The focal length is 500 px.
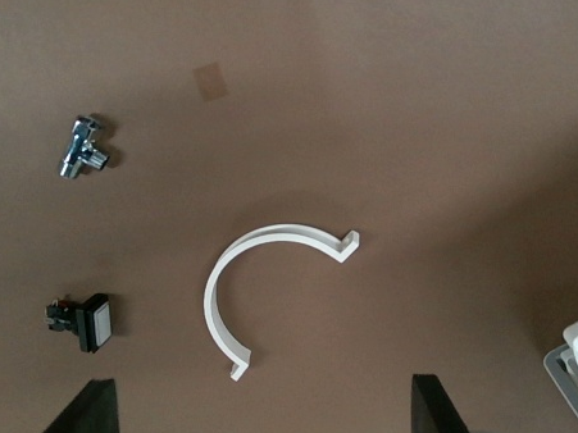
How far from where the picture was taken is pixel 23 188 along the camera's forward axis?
18.71 inches

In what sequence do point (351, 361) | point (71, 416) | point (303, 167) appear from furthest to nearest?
point (351, 361), point (303, 167), point (71, 416)

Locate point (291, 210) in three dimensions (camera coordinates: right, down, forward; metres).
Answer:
(0.003, -0.006, 0.469)

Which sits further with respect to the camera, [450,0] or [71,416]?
[450,0]

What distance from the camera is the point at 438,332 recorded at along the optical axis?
507 millimetres

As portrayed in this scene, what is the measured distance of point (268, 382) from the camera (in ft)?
1.77

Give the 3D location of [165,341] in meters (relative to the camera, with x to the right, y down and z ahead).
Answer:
(-0.129, 0.131, 0.527)

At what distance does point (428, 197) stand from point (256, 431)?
0.32 meters

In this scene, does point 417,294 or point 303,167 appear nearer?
point 303,167

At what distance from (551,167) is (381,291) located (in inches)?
7.70

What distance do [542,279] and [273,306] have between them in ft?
0.87

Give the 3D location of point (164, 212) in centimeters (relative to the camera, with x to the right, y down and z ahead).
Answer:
(-11.8, -0.5, 47.6)

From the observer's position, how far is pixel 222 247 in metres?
0.49

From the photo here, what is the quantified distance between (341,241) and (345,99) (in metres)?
0.13

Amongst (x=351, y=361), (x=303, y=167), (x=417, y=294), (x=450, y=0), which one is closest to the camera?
(x=450, y=0)

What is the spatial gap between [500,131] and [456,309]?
0.18 m

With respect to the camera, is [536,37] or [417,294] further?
[417,294]

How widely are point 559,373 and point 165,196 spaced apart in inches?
16.57

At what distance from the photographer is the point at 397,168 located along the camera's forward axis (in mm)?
450

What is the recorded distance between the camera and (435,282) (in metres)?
0.49

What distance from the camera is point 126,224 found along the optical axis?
1.585 ft

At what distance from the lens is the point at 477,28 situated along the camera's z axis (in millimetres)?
404

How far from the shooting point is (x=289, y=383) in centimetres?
53.8
